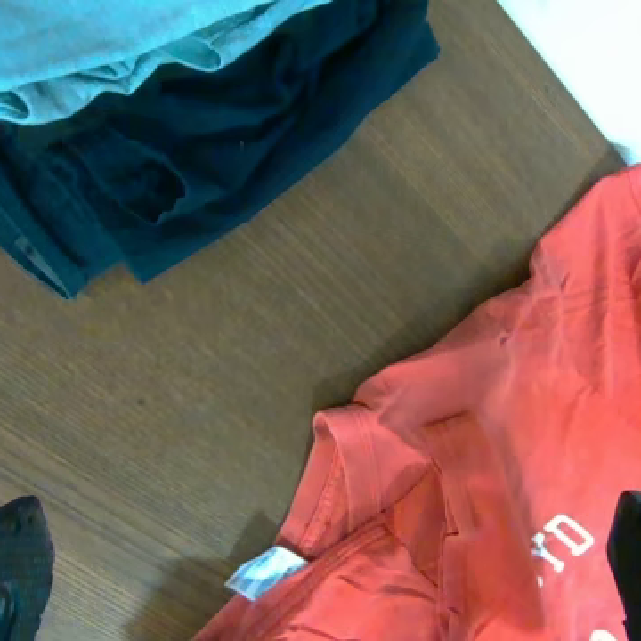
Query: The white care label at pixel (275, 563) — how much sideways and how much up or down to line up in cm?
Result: left by 3.2 centimeters / down by 18.8 centimeters
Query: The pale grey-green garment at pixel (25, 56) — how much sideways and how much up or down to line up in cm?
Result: left by 11.9 centimeters / up by 6.7 centimeters
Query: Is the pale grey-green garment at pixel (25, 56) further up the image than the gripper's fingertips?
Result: yes
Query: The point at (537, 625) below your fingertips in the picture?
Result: yes
